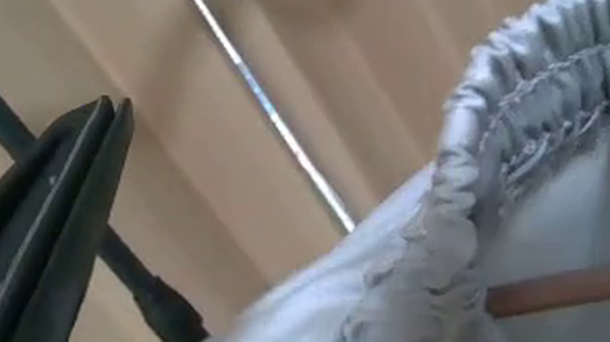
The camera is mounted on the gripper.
If you measured straight from point x=148, y=94 to point x=204, y=218 with a ruler, what would you get (mm)? Digits only.
147
Guess how far point x=148, y=94 is from the lens. Answer in mm. Digits only.
628
How much distance separates the camera from point x=204, y=218 (mm)? Digits only.
701
